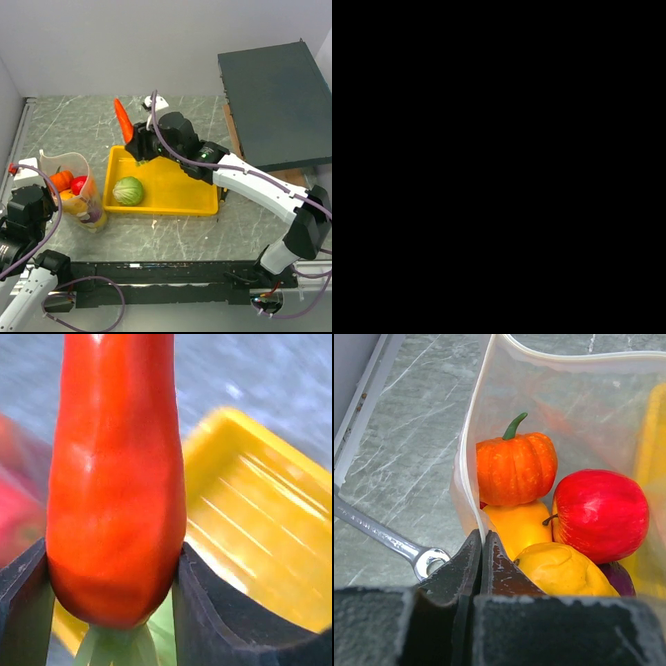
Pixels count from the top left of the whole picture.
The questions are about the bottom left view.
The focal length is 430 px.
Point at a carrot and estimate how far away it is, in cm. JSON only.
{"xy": [118, 449], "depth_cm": 11.1}
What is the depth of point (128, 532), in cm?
11.4
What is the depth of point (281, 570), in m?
0.376
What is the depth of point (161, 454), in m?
0.115
